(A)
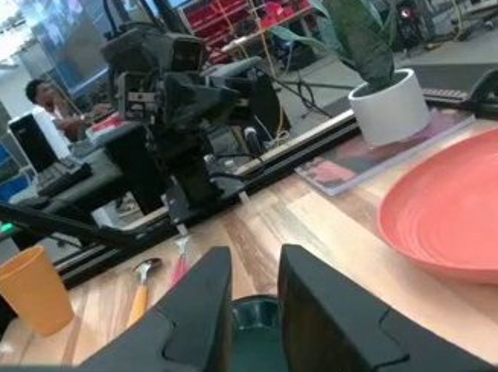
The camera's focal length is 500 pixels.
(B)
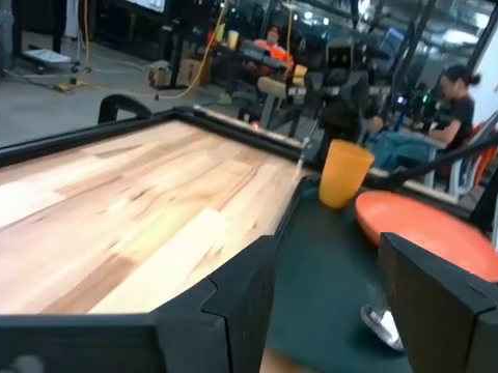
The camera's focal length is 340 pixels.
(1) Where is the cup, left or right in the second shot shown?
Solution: right
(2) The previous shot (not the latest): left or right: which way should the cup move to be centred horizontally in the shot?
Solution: right
